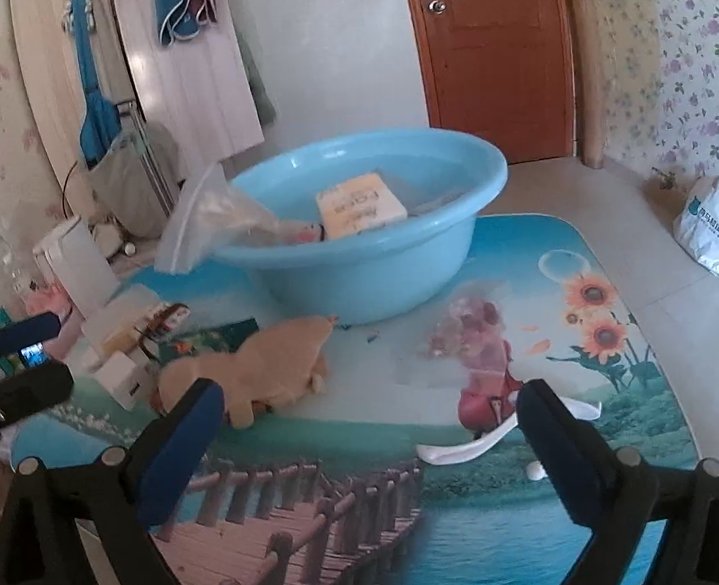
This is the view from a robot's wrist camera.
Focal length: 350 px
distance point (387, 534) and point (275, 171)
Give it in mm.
339
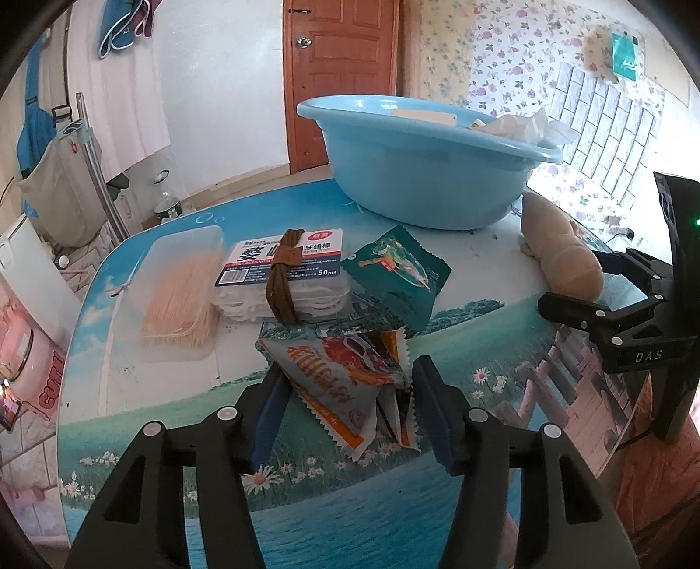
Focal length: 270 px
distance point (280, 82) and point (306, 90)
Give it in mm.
177
